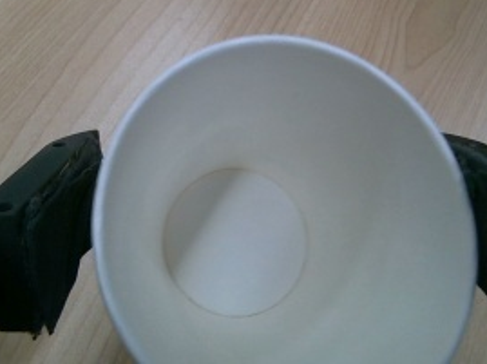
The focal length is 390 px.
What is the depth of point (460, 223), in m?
0.077
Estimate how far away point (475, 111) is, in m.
0.176
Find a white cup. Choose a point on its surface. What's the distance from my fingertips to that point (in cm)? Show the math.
Where the fingertips would meet: at (255, 153), depth ~ 11.2 cm
White cup: at (286, 245), depth ~ 13.8 cm
Ahead = object depth - fingertip depth = 13.8 - 11.2 = 2.6 cm
Right of the fingertips ~ 1.3 cm
Down from the fingertips ~ 3.3 cm
Distance = sqrt(ahead**2 + right**2 + down**2) = sqrt(2.6**2 + 1.3**2 + 3.3**2) = 4.4 cm
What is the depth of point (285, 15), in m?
0.180
